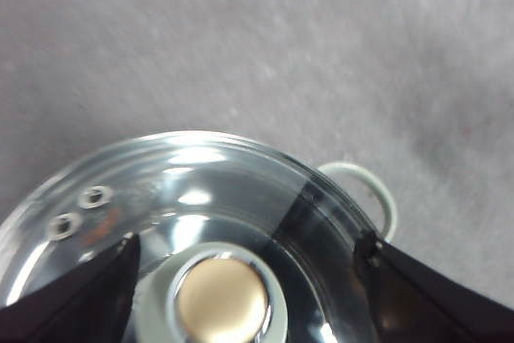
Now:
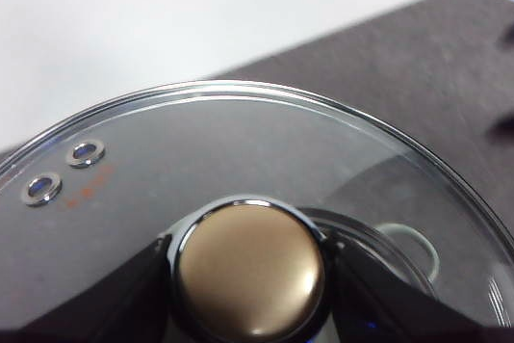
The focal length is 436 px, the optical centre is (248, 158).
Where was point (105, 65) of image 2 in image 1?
out of view
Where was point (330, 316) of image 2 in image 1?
on the gripper
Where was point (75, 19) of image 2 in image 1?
out of view
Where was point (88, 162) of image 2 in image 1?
moved
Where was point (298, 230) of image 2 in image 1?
moved
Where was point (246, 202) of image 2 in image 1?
moved
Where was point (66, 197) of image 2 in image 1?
moved
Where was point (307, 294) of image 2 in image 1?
moved
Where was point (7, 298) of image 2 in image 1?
out of view
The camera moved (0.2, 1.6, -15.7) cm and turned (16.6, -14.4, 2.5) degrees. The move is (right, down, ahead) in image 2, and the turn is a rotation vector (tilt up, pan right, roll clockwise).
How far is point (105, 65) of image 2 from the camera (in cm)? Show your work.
Match in image 1: out of view, so can't triangulate
Depth by eye: about 73.5 cm
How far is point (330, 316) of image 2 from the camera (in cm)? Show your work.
Match in image 1: it moves with the camera, so can't triangulate
Depth by eye: about 11.7 cm
